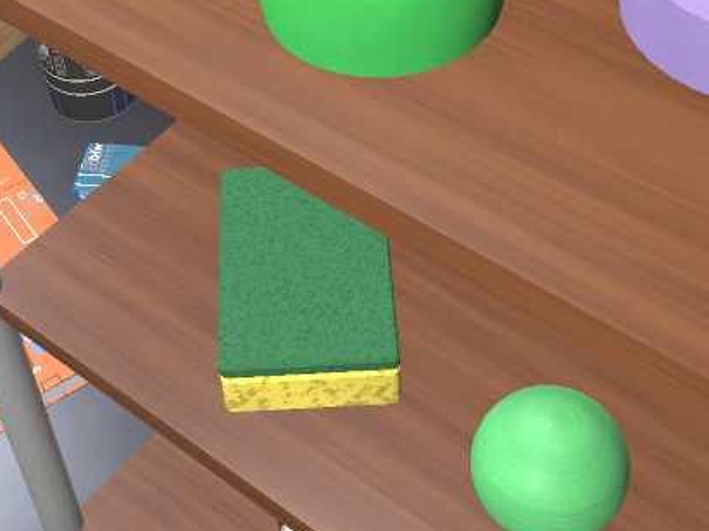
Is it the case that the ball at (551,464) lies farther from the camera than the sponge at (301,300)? Nope.
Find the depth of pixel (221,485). Along the camera's viewing axis, pixel (221,485) is 62.9cm out.
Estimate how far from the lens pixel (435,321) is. From the viewpoint of this photo, pixel (435,321) is 47.4cm away.
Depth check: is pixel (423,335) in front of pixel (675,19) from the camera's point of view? Nope.
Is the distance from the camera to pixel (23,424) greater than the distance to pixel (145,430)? Nope.
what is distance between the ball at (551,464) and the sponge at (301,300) A straight line from the ball at (551,464) to the sponge at (301,300) would be 10.2cm long.
